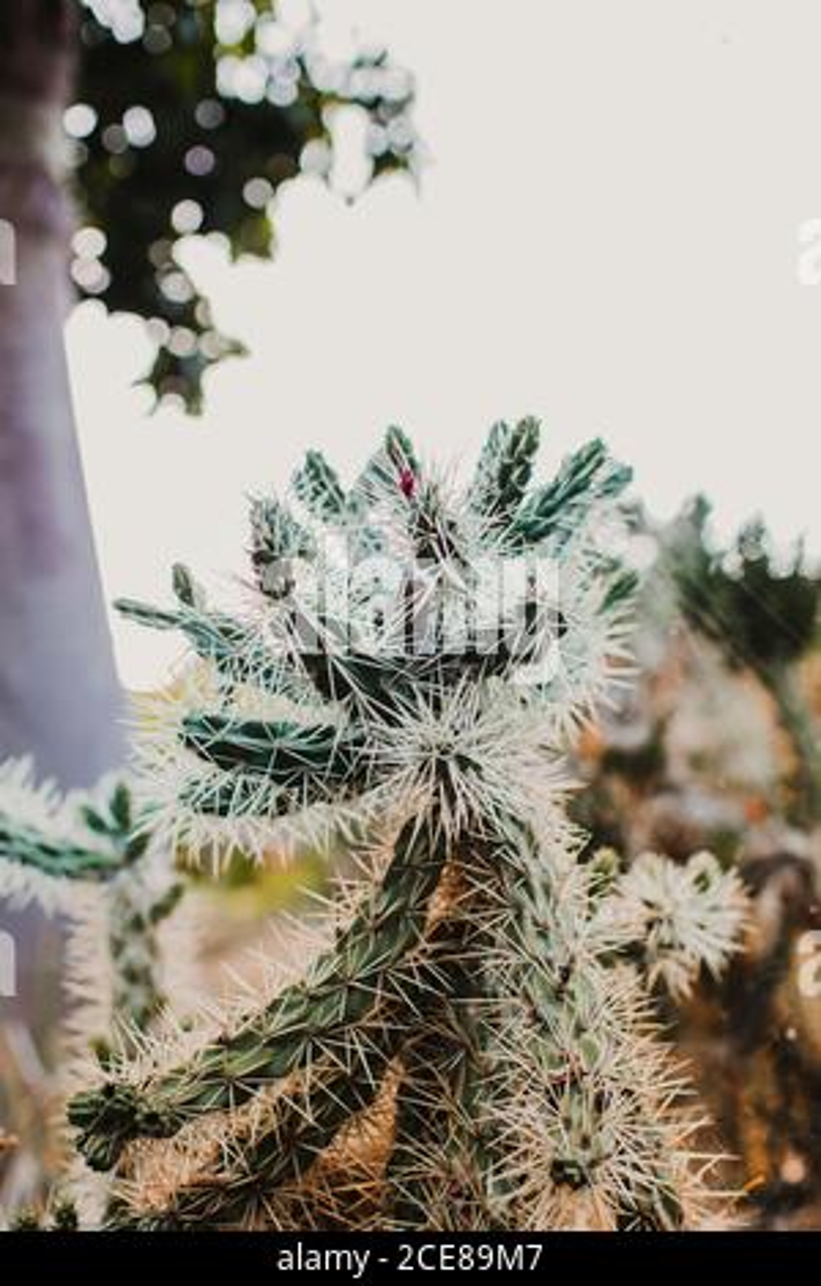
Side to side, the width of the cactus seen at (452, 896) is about thirty-five centimetres.
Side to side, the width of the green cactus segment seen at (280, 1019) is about three centimetres.
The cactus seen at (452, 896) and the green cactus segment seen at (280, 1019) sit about ten centimetres from each other.
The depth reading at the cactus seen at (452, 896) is ninety-eight centimetres.
